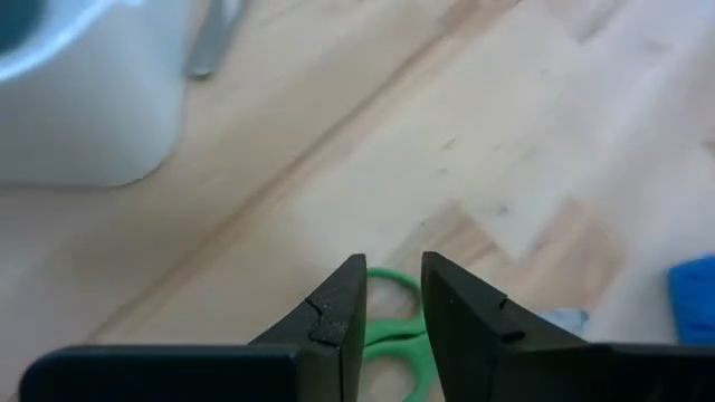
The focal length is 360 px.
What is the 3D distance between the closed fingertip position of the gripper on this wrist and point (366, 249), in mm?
41

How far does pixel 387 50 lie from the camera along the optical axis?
174 millimetres

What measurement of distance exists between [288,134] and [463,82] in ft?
0.297

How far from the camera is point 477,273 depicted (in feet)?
0.518

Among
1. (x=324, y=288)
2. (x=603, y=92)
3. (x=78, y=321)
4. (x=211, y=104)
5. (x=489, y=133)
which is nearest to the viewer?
(x=324, y=288)

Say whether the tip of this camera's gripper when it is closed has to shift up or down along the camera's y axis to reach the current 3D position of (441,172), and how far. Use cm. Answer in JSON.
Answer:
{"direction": "up", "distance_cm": 3.4}

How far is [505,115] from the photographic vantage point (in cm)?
17.9

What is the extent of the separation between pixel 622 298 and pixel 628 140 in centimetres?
8.5

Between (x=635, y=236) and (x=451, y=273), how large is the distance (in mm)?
147

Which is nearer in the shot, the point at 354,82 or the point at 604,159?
the point at 354,82

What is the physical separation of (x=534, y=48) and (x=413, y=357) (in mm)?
170

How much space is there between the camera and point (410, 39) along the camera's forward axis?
178mm

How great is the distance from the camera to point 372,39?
0.569 feet

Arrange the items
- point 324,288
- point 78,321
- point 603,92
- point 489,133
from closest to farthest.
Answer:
point 324,288
point 78,321
point 489,133
point 603,92

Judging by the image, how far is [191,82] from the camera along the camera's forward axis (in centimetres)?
15.0

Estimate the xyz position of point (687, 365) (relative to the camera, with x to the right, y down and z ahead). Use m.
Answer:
(0.032, 0.016, 0.035)

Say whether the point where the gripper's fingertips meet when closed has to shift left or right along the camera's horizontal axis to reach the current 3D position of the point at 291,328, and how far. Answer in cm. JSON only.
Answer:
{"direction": "left", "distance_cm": 2.2}

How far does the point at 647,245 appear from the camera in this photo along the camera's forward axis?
180 mm

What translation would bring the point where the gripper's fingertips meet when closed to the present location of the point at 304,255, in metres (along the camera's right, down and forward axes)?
(-0.032, 0.001, 0.035)

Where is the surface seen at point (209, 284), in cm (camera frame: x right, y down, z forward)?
(-5.6, 3.0, 13.5)

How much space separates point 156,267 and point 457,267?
107 millimetres

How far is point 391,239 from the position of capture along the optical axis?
15.3 cm

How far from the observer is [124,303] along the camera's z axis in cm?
12.8

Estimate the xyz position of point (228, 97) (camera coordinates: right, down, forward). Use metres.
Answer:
(-0.056, -0.045, 0.152)

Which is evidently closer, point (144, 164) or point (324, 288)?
point (324, 288)

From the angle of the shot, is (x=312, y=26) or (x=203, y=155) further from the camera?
(x=312, y=26)

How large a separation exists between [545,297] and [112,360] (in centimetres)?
16.9
